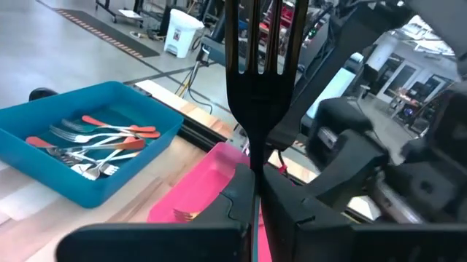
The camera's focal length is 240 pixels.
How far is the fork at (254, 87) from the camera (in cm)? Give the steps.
Real span ≈ 2.6 cm
Edges: (227, 87), (292, 87)
Span in pixels = 292 - 227 = 65 px
Depth = focal length · real span / span in pixels = 240 · 2.6 / 65 = 9.6 cm
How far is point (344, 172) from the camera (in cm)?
15.1
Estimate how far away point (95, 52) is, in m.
2.712
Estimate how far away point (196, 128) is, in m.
0.600
